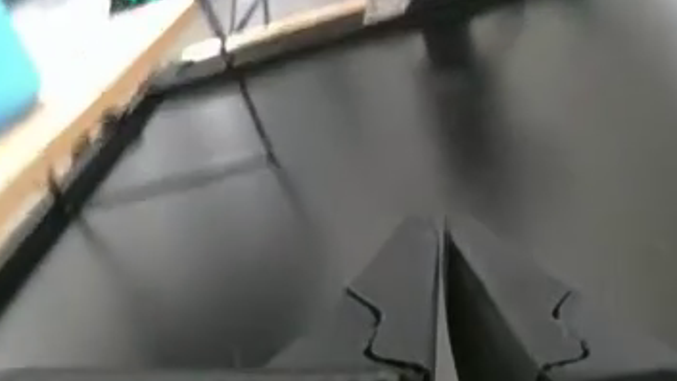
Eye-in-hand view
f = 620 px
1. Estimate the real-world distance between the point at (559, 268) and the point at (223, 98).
47.5 centimeters
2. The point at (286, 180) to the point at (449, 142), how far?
13.1 centimeters
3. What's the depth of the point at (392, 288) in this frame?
7.7 centimeters
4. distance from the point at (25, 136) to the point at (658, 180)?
32.7 centimeters
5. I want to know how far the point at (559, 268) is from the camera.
31.1 centimeters
